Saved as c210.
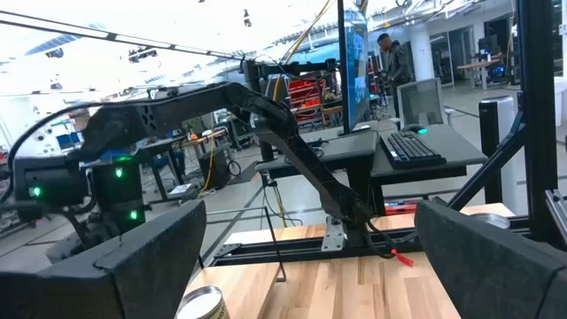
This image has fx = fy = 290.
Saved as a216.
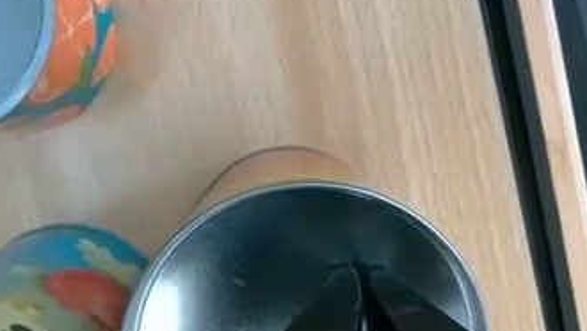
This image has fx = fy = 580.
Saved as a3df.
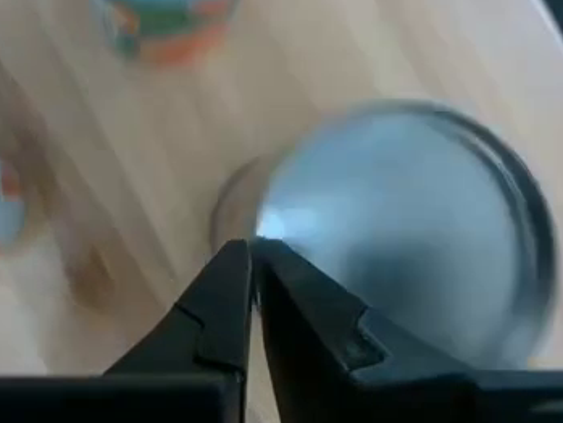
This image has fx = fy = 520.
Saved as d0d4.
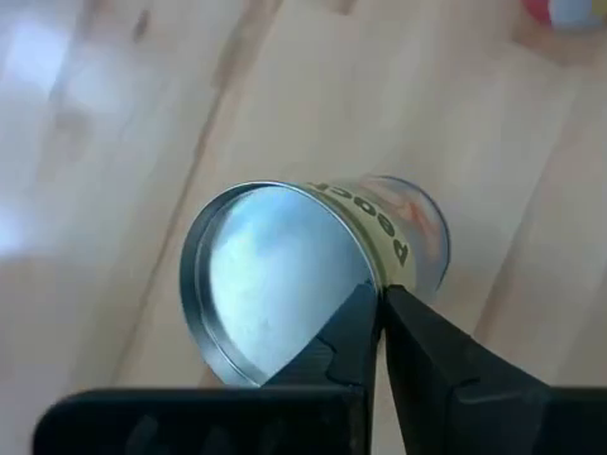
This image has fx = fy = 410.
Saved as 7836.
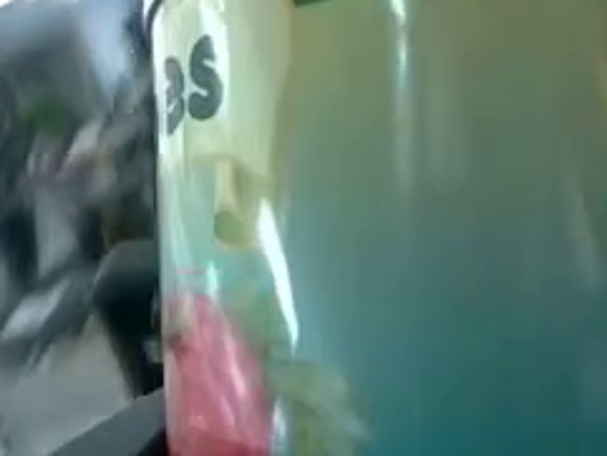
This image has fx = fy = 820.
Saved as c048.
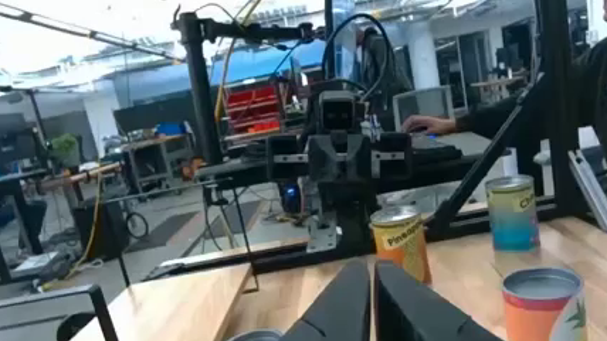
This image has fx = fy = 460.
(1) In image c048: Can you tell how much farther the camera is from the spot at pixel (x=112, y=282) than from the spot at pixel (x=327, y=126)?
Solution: 2.93 m
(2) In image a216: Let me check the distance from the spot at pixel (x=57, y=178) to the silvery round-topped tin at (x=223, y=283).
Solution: 0.10 m
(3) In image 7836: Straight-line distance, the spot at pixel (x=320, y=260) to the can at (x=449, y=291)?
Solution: 0.01 m
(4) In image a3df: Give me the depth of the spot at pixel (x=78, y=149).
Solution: 0.23 m
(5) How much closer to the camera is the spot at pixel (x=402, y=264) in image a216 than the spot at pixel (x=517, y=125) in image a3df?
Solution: 0.12 m
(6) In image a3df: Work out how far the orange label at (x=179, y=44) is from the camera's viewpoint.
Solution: 0.18 m
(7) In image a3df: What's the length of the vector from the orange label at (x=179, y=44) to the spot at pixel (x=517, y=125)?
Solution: 0.15 m
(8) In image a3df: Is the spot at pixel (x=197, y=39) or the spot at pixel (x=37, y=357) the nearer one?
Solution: The spot at pixel (x=197, y=39)
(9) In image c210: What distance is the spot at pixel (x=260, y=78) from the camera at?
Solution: 1.09 m
